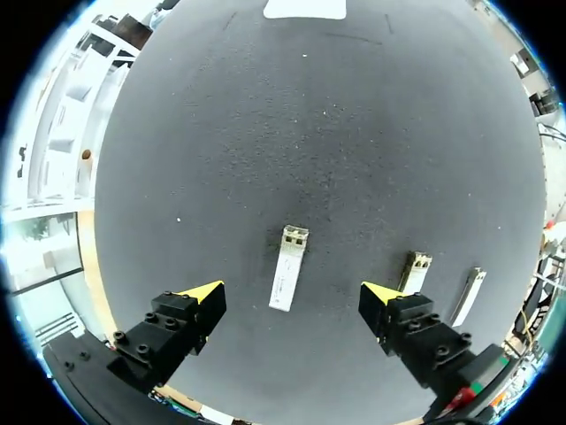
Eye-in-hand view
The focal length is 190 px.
Checking: how far is the spot at (161, 157) from my camera right now? [centimetres] A rough figure will do. Around 13 centimetres.
Depth estimate for the spot at (152, 124), please. [centimetres] A rough figure will do. That's 13 centimetres.
how much deeper in the frame is the spot at (145, 228) than the spot at (303, 189)
[centimetres] A rough figure will do. 2 centimetres farther.
depth from camera for the spot at (310, 151)
[centimetres] A rough figure will do. The depth is 11 centimetres.
Now find how far the spot at (152, 124) is from the spot at (435, 216). [centimetres] A rough figure will do. Estimated: 25 centimetres.
Find the distance between the spot at (435, 216) and the camera. [centimetres] A rough figure will do. Around 10 centimetres.
